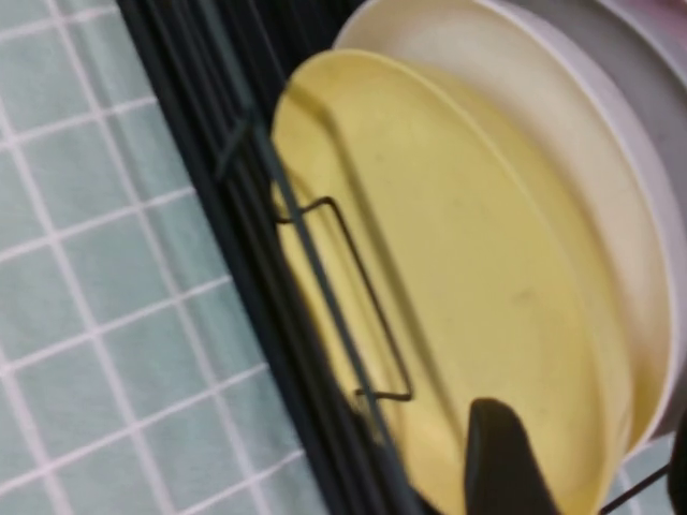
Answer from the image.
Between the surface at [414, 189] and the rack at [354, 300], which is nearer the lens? The surface at [414, 189].
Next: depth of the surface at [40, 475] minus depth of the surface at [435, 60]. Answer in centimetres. Approx. 8.6 centimeters.
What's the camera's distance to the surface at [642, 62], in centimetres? Approx. 19.8 centimeters.
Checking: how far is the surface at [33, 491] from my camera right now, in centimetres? Approx. 30.5 centimeters.
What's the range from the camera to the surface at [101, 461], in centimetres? Approx. 31.6 centimeters.
